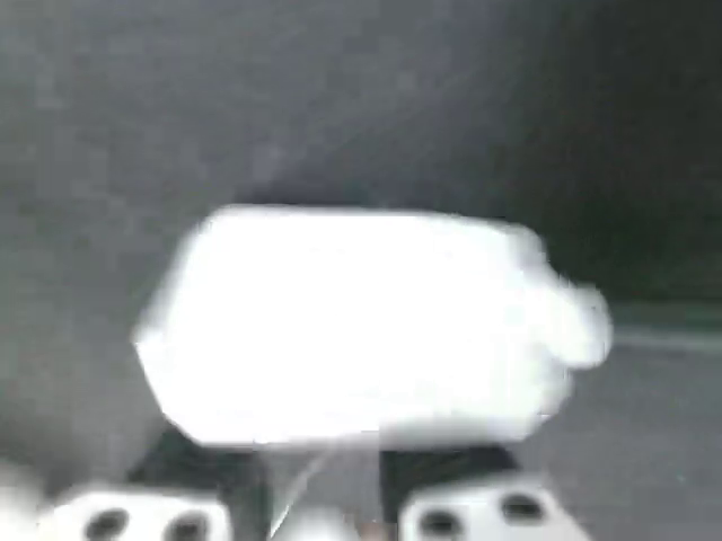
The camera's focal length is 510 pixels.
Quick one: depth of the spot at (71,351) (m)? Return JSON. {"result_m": 0.110}
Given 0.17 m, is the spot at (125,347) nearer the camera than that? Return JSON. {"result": true}
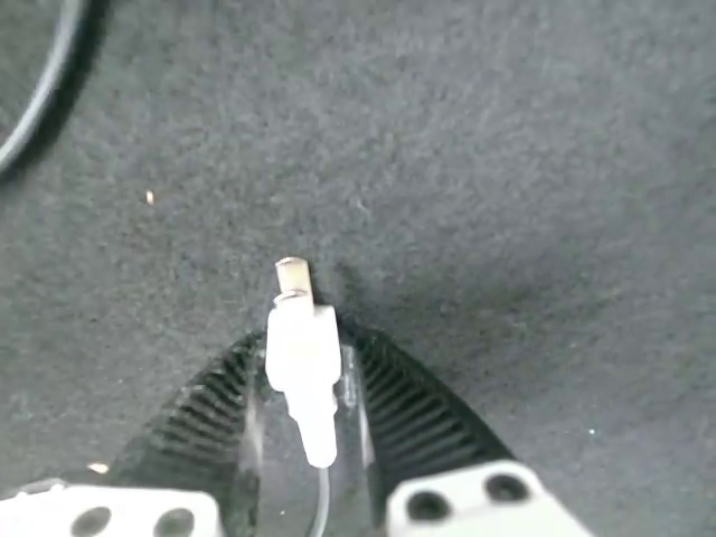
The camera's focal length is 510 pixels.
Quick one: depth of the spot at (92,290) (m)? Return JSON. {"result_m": 0.139}
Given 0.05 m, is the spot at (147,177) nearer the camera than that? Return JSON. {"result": false}
